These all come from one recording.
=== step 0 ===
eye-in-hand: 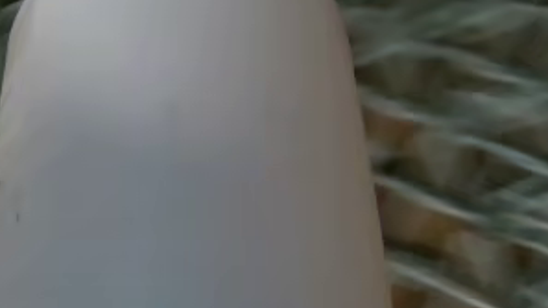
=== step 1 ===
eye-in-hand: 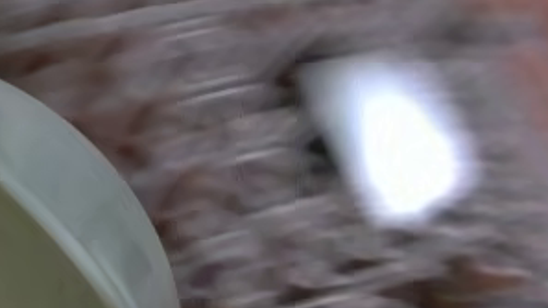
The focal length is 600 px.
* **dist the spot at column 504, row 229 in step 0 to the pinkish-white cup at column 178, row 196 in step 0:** 286 millimeters
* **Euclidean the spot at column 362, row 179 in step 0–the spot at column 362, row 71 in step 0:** 251 millimeters
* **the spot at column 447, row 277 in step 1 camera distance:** 437 millimeters
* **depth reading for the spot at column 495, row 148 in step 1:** 479 millimeters
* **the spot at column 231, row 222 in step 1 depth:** 387 millimeters
